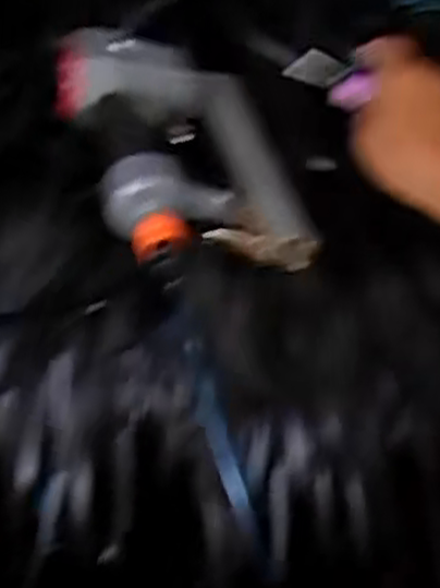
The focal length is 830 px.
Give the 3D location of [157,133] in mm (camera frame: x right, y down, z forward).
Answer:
(-50, -123, 681)

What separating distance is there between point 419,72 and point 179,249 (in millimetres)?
203

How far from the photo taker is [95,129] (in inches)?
26.75

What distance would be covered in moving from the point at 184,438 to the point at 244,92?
0.343 metres

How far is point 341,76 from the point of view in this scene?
69.4 cm

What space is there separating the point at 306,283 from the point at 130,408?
0.510 feet

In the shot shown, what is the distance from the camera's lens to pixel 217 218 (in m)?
0.612

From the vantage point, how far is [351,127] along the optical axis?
66.9 cm

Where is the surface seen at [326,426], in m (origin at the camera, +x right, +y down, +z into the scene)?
(0.068, 0.085, 0.527)

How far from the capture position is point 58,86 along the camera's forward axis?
0.667m

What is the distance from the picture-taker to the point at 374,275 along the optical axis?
0.595m

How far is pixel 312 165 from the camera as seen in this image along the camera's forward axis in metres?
0.682

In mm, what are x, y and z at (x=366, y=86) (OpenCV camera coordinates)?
(110, -153, 663)

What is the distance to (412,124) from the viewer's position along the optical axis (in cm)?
64.0

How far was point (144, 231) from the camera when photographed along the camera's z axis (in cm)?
56.1
